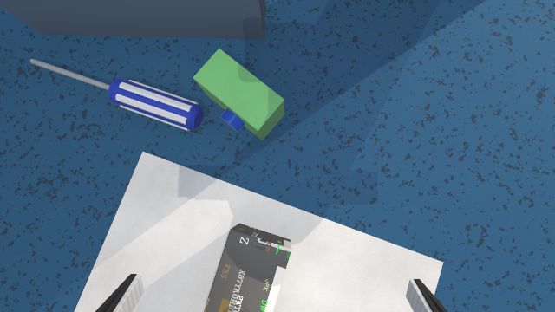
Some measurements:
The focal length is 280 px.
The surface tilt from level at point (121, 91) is 8 deg.
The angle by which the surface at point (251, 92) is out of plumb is 90 deg.
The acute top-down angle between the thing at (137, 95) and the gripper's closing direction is 19 deg.
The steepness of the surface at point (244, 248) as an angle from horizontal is 0 deg.
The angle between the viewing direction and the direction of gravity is 8 deg.
